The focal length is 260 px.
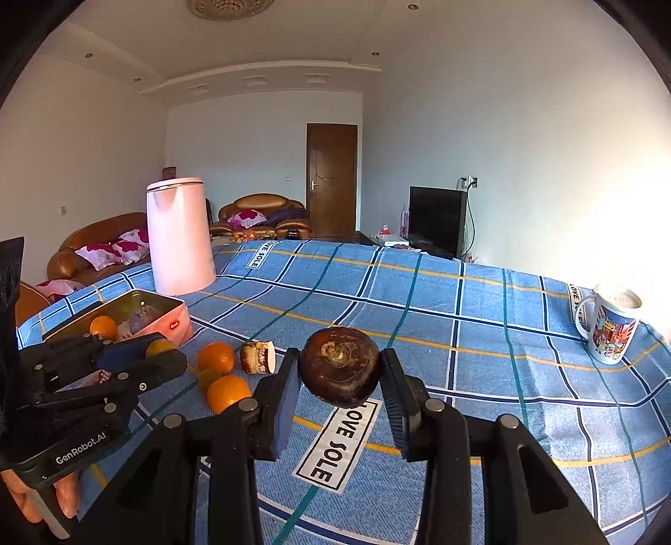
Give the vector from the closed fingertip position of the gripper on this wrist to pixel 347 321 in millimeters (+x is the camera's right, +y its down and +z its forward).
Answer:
(12, 8, 218)

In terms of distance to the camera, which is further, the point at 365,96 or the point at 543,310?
the point at 365,96

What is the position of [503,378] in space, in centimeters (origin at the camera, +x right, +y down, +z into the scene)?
(17.7, 9.6, 22.4)

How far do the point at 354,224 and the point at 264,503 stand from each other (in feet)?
15.228

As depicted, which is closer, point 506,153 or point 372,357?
point 372,357

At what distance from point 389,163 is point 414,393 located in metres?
3.330

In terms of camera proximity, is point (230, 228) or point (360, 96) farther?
point (360, 96)

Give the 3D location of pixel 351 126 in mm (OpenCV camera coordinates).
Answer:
(231, -2835, 3861)

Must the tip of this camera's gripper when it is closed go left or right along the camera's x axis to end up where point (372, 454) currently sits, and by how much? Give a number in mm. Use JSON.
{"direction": "right", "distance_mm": 24}

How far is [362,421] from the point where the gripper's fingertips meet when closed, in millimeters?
98

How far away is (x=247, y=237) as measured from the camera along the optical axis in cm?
213.5

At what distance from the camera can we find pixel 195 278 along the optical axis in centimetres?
43.4

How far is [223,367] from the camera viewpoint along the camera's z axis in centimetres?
22.8

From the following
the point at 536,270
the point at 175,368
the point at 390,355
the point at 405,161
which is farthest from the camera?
the point at 405,161

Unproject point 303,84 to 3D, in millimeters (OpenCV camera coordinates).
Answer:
(-566, -3346, 3216)

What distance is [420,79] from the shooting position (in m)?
1.814

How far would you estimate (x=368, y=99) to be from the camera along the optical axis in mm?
3381

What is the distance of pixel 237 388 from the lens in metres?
0.187

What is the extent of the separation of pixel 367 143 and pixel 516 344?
4169 mm

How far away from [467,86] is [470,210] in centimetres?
95.8

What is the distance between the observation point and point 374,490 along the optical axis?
13.2 centimetres

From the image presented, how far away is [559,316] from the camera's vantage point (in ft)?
0.984

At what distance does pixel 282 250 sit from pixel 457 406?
1.395ft

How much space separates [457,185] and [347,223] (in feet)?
10.139

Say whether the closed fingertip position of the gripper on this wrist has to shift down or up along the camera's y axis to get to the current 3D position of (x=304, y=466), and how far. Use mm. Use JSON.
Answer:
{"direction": "down", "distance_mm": 89}

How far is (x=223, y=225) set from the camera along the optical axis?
3.264 m

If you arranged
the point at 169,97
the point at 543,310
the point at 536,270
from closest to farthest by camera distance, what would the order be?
1. the point at 543,310
2. the point at 536,270
3. the point at 169,97
